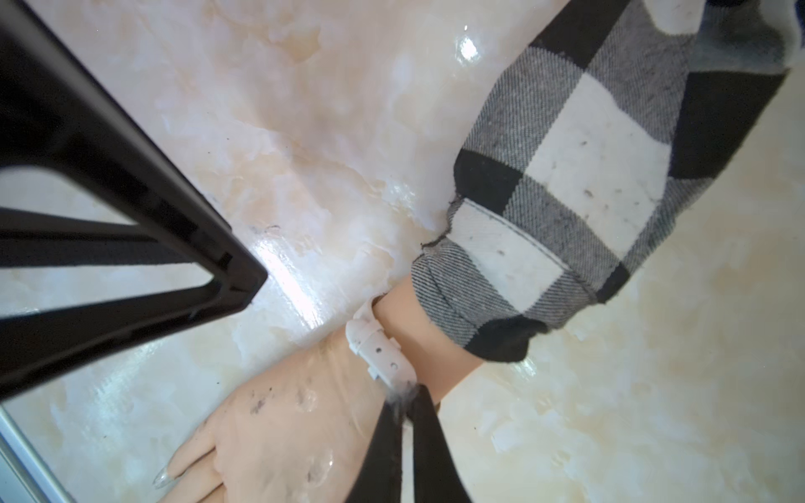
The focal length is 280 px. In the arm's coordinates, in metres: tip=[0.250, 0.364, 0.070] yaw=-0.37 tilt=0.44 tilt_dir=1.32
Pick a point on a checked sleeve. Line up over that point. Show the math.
Checked sleeve: pixel (566, 195)
Spot straight below the gripper: (408, 345)
Error right in the image ≈ 0.052 m
Error up in the image ≈ 0.066 m
Image right, in the arm's axes = (cos(yaw), sin(yaw)) = (cos(-0.37), sin(-0.37)) = (0.932, -0.362)
Image up, in the arm's axes = (-sin(yaw), cos(yaw)) = (0.362, 0.932)
Move = error right * image right + error up * image up = 0.052 * (0.932, -0.362) + 0.066 * (0.362, 0.932) = (0.072, 0.043) m
Goal = tip + move = (0.250, 0.364) + (0.072, 0.043) = (0.322, 0.407) m
Length of the move = sqrt(0.072^2 + 0.043^2) = 0.084 m
Lined up already (within 0.02 m)? 0.084 >= 0.02, so no
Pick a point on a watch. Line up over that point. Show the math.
Watch: pixel (378, 349)
Spot straight below the gripper: (408, 345)
Error right in the image ≈ -0.008 m
Error up in the image ≈ 0.017 m
Image right, in the arm's axes = (cos(yaw), sin(yaw)) = (cos(-0.37), sin(-0.37)) = (0.932, -0.362)
Image up, in the arm's axes = (-sin(yaw), cos(yaw)) = (0.362, 0.932)
Move = error right * image right + error up * image up = -0.008 * (0.932, -0.362) + 0.017 * (0.362, 0.932) = (-0.001, 0.019) m
Goal = tip + move = (0.250, 0.364) + (-0.001, 0.019) = (0.249, 0.383) m
Length of the move = sqrt((-0.001)^2 + 0.019^2) = 0.019 m
Lined up already (within 0.02 m)? 0.019 < 0.02, so yes
